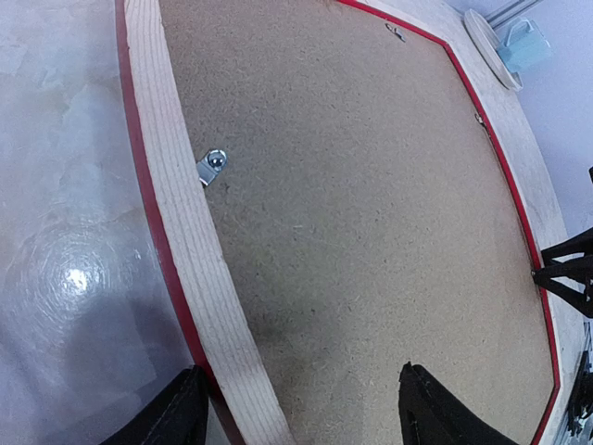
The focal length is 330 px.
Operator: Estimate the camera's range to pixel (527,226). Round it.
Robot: 28 centimetres
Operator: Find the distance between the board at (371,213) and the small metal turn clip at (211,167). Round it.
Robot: 8 centimetres
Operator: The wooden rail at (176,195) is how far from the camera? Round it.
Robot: 10 centimetres
